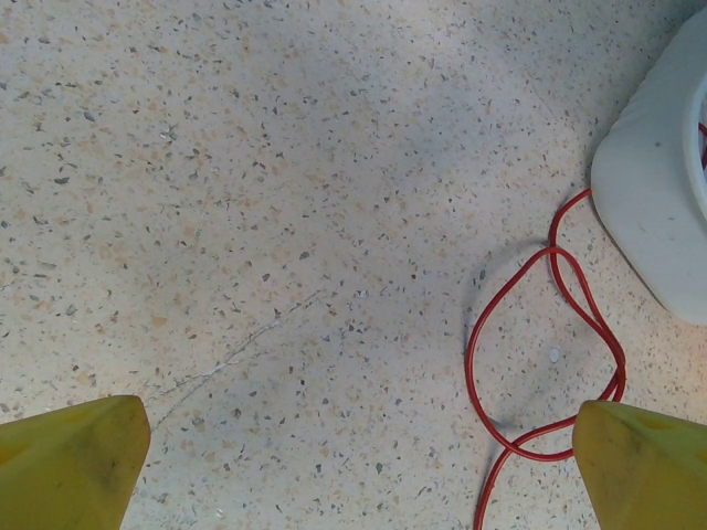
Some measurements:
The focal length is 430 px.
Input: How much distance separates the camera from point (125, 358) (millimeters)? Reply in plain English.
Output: Around 150 mm.
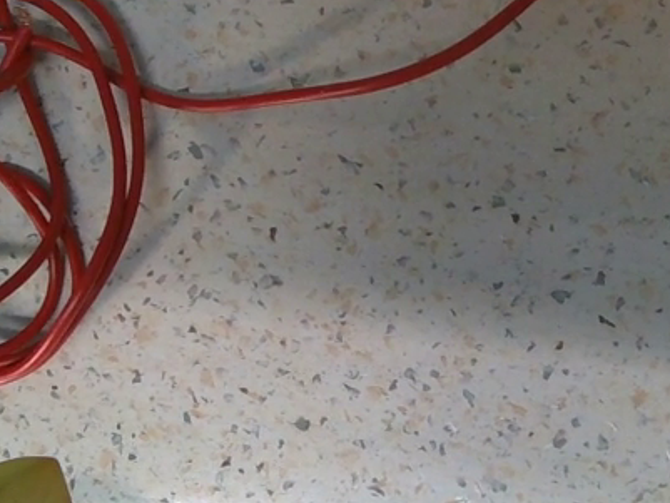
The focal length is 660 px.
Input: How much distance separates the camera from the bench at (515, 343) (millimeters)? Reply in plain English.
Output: Around 153 mm.
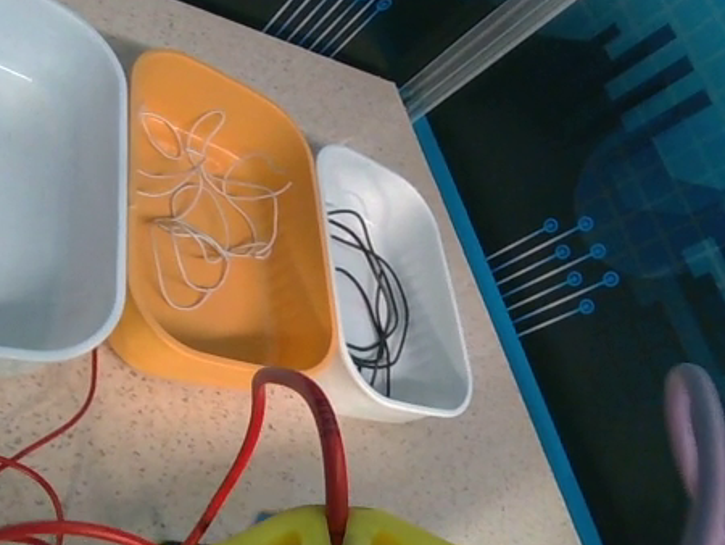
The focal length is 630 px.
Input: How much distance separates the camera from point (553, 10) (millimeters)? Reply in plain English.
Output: Around 794 mm.
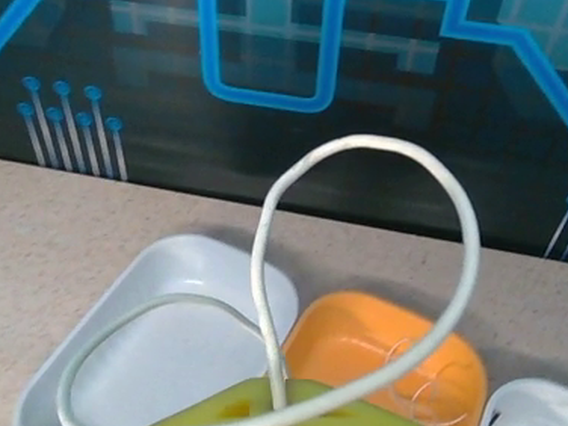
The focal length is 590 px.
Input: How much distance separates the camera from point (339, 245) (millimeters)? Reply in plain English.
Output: Around 663 mm.
